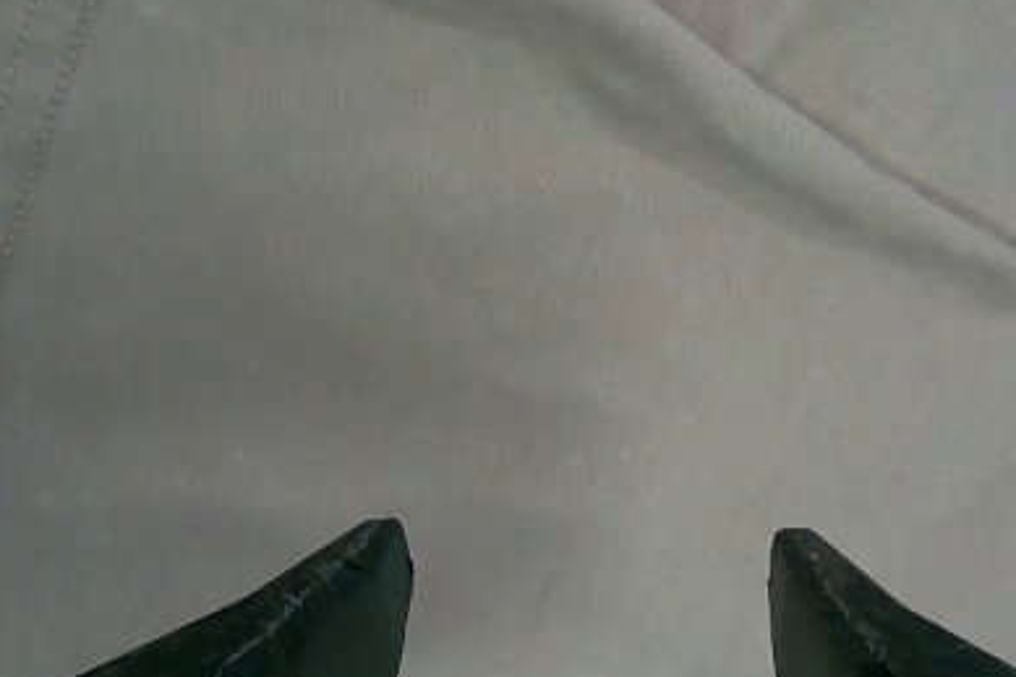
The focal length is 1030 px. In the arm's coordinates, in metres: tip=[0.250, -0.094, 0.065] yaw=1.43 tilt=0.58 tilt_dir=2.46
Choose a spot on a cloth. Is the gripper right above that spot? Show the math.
Cloth: pixel (602, 189)
Spot straight below the gripper: (510, 426)
Error right in the picture ≈ 0.018 m
Error up in the picture ≈ 0.044 m
Picture right, in the arm's axes = (cos(yaw), sin(yaw)) = (cos(1.43), sin(1.43)) = (0.140, 0.990)
Picture up, in the arm's axes = (-sin(yaw), cos(yaw)) = (-0.990, 0.140)
Move = error right × picture right + error up × picture up = 0.018 × (0.140, 0.990) + 0.044 × (-0.990, 0.140) = (-0.041, 0.024) m
Goal = tip + move = (0.250, -0.094) + (-0.041, 0.024) = (0.209, -0.070) m
Length of the move = √((-0.041)² + 0.024²) = 0.048 m
Lined up (within 0.02 m)? 0.048 ≥ 0.02, so no
